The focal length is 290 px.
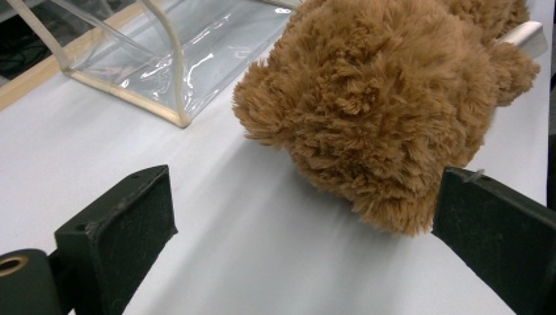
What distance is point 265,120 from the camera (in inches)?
6.41

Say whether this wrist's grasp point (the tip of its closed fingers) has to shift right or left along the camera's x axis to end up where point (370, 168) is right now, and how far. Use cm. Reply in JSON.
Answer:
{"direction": "right", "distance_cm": 3.6}

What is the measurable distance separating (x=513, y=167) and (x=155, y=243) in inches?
10.25

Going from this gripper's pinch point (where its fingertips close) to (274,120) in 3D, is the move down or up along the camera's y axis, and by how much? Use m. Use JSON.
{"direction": "up", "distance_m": 0.029}

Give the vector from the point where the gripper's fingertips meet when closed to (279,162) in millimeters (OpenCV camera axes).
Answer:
(-8, -4, 131)

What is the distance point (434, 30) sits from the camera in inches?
5.25

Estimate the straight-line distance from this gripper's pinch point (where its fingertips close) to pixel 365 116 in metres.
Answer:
0.047

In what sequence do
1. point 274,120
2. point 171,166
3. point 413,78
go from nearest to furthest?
point 413,78
point 274,120
point 171,166

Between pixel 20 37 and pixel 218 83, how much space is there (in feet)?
7.840

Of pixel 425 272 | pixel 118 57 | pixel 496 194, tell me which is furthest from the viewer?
pixel 118 57

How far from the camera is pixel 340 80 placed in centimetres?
13.4

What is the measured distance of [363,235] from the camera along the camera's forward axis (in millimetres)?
201

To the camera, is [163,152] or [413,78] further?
[163,152]

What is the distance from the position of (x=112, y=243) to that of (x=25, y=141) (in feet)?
1.045

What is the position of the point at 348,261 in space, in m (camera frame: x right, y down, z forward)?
(0.047, 0.070, 0.191)

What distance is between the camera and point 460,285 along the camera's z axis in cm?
17.6

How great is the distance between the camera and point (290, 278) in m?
0.189

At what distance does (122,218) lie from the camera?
0.065 meters

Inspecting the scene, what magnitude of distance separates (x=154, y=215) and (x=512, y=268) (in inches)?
3.59

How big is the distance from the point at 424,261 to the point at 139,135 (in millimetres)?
265

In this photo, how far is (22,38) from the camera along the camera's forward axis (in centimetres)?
189.5

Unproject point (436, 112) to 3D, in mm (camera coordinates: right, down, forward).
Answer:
(70, -20, 126)

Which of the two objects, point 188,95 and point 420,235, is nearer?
point 420,235

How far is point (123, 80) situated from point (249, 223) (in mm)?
240

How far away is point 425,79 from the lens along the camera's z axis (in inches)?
4.93

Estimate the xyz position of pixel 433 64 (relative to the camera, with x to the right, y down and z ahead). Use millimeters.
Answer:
(70, -42, 128)

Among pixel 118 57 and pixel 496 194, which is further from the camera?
pixel 118 57
